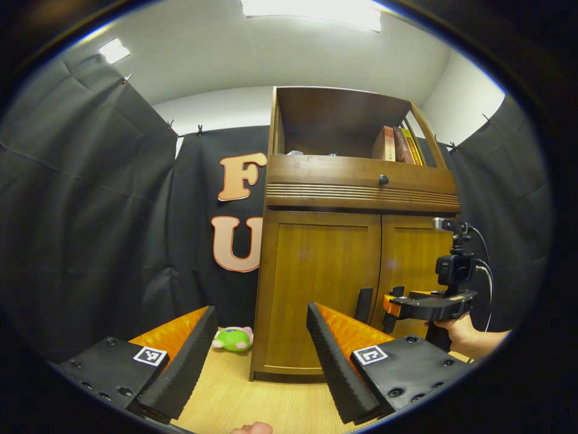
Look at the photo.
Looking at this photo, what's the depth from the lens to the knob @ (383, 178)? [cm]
42.4 cm

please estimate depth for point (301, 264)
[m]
0.433 m

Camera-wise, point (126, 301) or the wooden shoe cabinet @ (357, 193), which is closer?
the wooden shoe cabinet @ (357, 193)

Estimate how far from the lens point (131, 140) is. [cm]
69.3 cm

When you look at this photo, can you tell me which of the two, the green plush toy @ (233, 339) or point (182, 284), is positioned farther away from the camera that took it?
point (182, 284)

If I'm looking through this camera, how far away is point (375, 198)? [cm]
43.7 cm

